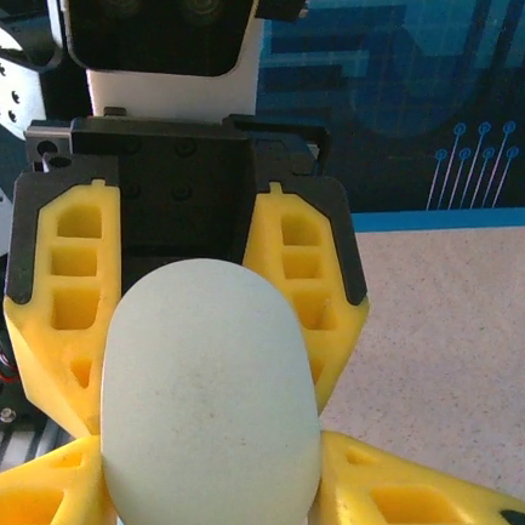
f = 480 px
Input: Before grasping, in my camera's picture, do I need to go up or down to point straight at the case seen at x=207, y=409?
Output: It has to go up to point at the case seen at x=207, y=409.
